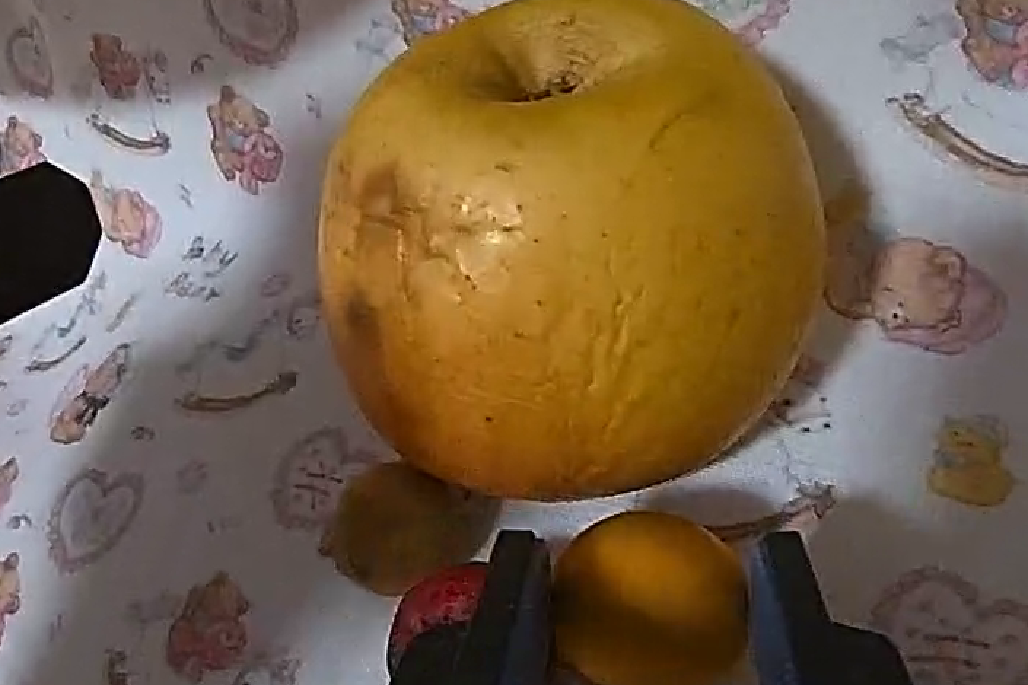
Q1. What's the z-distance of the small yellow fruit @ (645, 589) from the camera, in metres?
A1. It's about 0.120 metres away.

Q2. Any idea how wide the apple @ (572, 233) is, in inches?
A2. Something like 3.2 inches.

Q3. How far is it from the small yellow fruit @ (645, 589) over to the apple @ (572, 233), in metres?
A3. It comes to 0.049 metres.

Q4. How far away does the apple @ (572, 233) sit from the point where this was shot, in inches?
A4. I'd estimate 4.6 inches.

